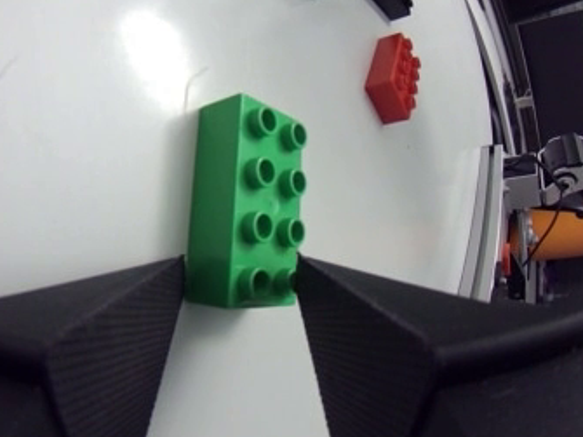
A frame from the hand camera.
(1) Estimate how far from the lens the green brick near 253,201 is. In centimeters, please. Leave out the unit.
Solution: 11.8
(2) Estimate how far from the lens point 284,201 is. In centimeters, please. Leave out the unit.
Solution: 13.0
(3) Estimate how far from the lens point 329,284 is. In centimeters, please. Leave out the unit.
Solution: 8.7
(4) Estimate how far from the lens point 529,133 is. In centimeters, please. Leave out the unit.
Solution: 210.1
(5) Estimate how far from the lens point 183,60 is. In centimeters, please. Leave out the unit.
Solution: 12.0
